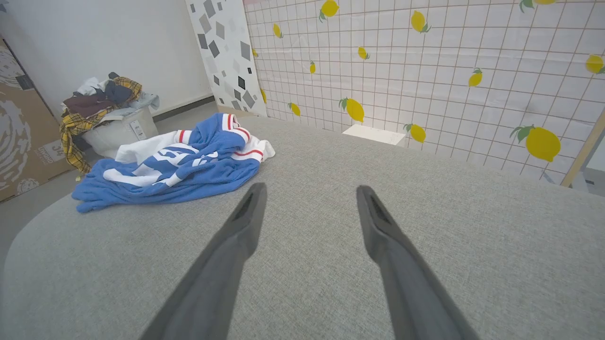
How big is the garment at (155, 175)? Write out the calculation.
Real span ≈ 27.2 cm
Endpoints: (82, 200), (259, 140)
Span in pixels = √((259 − 82)² + (200 − 140)²) = 187 px
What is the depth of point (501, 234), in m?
0.21
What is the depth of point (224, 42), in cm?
126.4
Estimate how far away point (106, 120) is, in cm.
118.7
